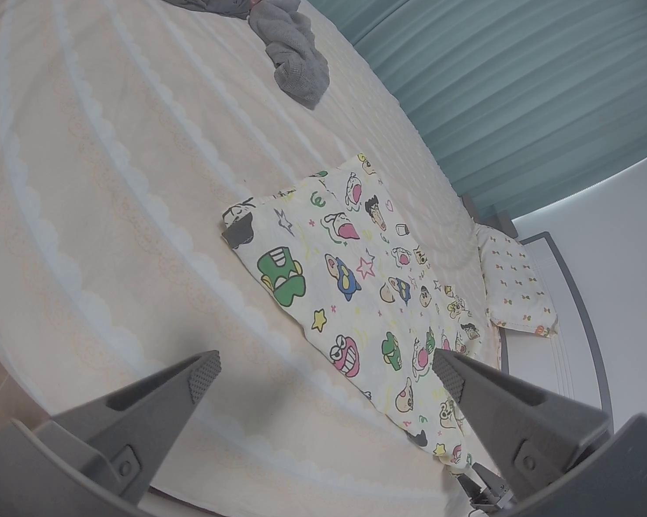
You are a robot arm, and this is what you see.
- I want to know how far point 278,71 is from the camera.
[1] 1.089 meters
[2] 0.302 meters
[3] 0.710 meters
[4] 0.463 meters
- 2
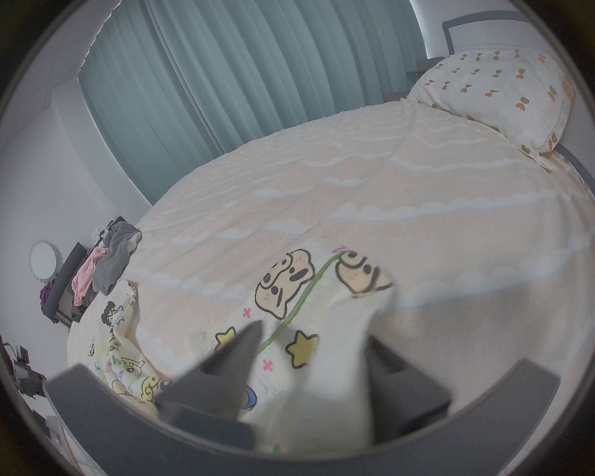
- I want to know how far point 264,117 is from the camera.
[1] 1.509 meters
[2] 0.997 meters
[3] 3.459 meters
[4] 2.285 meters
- 2
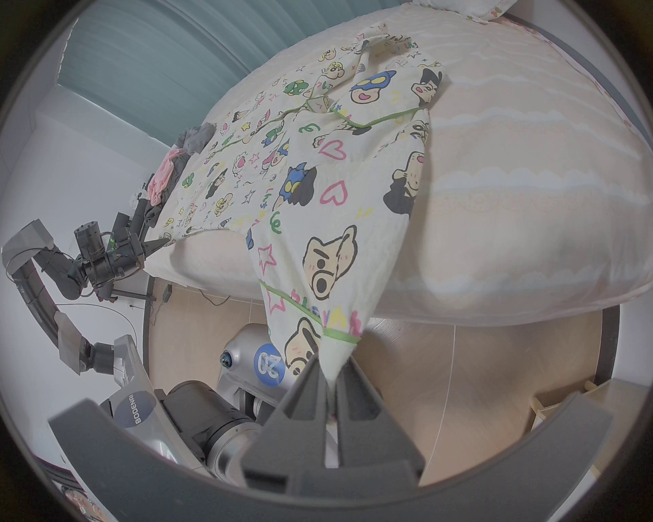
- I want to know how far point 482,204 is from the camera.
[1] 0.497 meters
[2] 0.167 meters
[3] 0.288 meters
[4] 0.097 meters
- 4
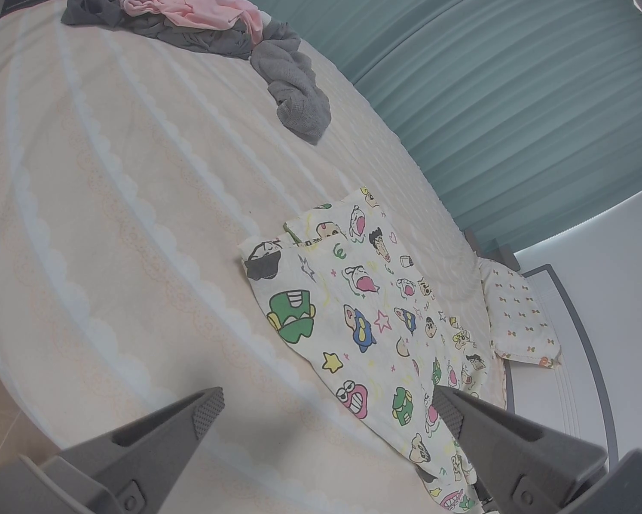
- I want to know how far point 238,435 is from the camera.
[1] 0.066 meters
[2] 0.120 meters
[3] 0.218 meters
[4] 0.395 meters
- 2
